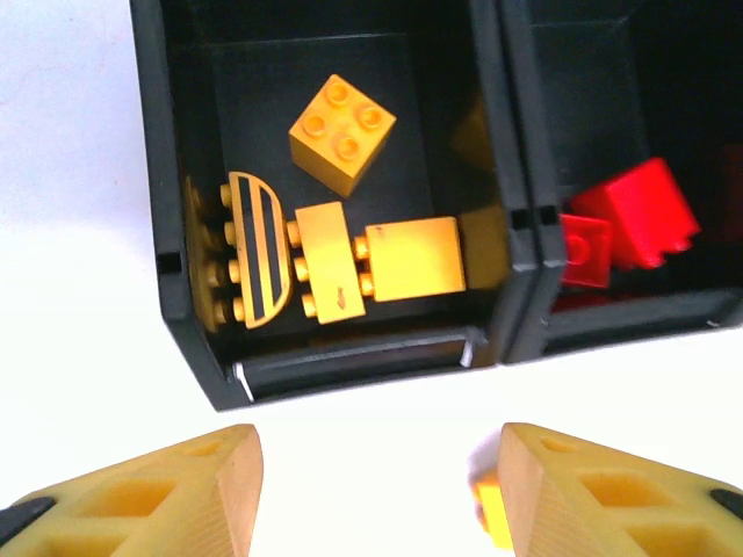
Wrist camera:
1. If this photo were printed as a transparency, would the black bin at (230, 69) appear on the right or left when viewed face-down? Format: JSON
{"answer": "right"}
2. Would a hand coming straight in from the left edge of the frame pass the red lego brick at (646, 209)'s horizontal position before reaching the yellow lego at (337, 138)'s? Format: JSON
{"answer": "no"}
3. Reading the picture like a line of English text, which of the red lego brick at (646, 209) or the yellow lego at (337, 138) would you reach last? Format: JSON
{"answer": "the red lego brick"}
